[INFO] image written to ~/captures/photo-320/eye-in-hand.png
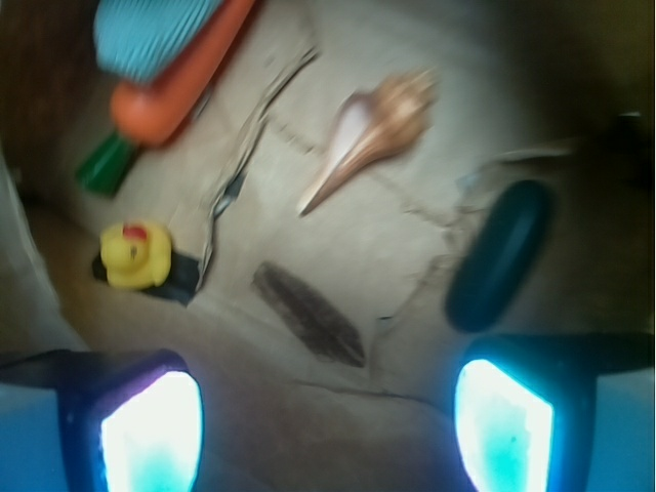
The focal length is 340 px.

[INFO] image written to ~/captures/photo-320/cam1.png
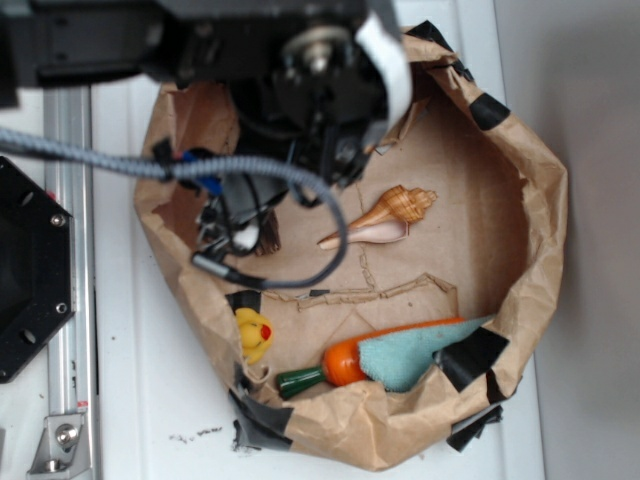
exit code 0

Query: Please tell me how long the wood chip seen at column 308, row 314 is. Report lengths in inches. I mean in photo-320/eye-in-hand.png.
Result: 2.8 inches
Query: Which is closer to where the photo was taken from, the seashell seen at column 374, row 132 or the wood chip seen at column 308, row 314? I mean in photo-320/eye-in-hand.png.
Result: the seashell
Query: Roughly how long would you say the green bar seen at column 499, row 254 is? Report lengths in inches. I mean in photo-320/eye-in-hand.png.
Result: 2.9 inches
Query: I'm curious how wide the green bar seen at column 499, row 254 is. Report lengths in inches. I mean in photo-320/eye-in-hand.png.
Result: 1.0 inches
